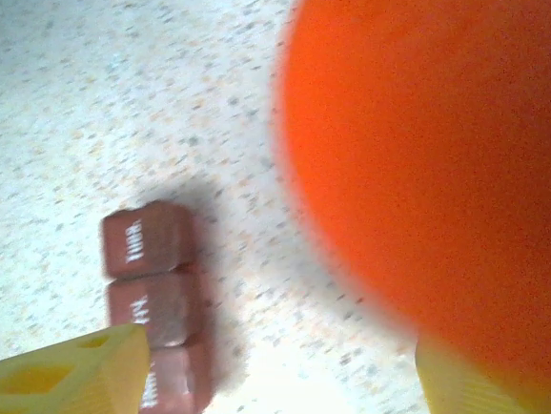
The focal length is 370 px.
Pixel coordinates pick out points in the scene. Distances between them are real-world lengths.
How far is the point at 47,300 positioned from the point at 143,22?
159 millimetres

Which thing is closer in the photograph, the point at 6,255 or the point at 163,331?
the point at 163,331

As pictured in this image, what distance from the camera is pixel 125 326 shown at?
0.086 metres

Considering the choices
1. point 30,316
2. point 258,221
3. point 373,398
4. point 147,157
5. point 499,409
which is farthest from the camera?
point 30,316

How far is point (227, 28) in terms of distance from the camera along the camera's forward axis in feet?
0.568

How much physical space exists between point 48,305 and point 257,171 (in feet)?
0.470

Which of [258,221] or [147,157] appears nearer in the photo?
[258,221]

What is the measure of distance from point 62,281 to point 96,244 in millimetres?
32

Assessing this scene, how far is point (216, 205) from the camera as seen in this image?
167 mm

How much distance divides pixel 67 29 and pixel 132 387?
218 mm

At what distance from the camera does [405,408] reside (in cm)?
12.9

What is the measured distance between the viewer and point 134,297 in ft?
0.498

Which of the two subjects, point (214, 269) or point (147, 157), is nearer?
point (214, 269)

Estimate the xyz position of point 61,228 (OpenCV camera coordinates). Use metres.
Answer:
(-0.118, 0.012, 0.205)

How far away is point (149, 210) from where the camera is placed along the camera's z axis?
6.03 inches

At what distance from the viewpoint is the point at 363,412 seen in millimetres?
135

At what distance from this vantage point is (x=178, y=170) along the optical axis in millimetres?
177

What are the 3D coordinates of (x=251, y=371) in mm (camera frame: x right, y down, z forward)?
(-10, 68, 153)

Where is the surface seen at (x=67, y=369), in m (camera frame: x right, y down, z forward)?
(-0.039, 0.030, 0.069)

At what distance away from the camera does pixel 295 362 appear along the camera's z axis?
147 millimetres

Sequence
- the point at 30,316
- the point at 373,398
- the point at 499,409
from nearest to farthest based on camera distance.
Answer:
the point at 499,409
the point at 373,398
the point at 30,316

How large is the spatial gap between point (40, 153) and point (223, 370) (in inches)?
6.51

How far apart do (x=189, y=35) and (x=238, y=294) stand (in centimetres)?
12.6
